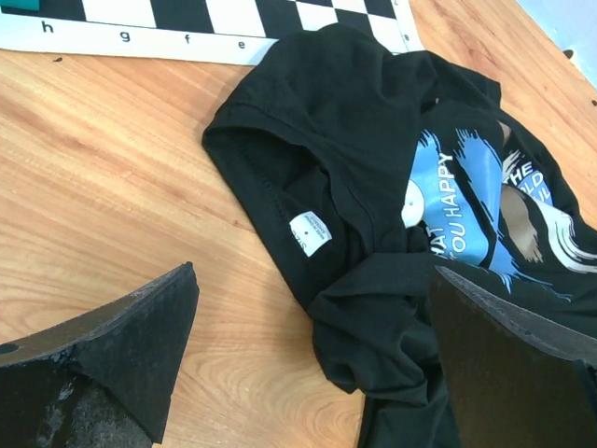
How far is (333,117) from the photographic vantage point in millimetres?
262

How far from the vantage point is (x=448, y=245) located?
11.28 inches

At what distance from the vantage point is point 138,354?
101mm

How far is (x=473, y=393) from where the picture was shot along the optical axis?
10.5 centimetres

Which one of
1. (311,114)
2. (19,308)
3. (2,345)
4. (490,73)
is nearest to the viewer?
(2,345)

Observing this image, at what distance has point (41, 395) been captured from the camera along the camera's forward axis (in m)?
0.065

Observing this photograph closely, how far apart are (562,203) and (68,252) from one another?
424mm

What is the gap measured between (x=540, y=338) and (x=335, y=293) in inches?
5.30

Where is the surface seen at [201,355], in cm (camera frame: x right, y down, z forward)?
(-5.1, 6.9, 21.4)

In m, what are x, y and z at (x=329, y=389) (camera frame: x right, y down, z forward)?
(0.019, 0.102, 0.245)

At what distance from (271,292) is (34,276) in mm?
119

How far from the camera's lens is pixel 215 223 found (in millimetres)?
235

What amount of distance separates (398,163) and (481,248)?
95mm

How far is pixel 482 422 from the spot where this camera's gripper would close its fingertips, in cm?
7.2

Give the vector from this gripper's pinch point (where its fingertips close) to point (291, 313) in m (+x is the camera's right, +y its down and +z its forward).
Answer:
(-0.009, 0.035, 0.096)

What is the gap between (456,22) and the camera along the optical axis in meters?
0.421

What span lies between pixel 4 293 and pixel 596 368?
8.38 inches

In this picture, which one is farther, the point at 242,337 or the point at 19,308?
the point at 242,337

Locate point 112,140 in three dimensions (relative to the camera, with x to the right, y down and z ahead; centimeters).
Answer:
(-9.9, -4.4, 21.9)

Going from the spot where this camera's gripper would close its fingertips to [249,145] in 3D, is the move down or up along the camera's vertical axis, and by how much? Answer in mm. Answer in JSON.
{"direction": "up", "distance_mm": 67}

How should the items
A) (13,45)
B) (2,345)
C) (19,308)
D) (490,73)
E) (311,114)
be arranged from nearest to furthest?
(2,345) < (19,308) < (13,45) < (311,114) < (490,73)

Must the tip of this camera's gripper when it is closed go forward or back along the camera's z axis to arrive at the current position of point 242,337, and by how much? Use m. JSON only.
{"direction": "forward", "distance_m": 0.078}

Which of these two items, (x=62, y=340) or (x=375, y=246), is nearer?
(x=62, y=340)

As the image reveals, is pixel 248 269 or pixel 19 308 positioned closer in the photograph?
pixel 19 308

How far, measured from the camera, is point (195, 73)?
25.3 cm

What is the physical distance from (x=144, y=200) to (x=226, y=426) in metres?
0.127

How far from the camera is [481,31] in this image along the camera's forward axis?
44.2cm
